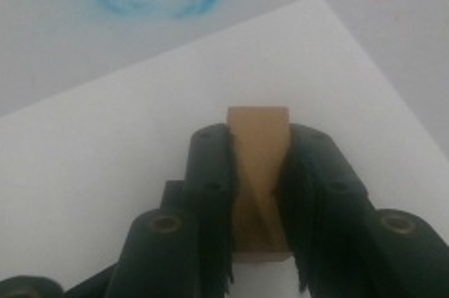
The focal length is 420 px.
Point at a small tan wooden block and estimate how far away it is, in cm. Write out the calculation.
Position in the image: (255, 192)
Edges: (258, 107), (258, 260)
Apparent size = 260 − 107 = 153 px
Real size ≈ 3.7 cm
Distance = focal length × real size ÷ apparent size = 420 × 3.7 ÷ 153 = 10.2 cm
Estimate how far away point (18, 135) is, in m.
0.123
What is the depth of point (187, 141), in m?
0.127
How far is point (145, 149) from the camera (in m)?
0.125
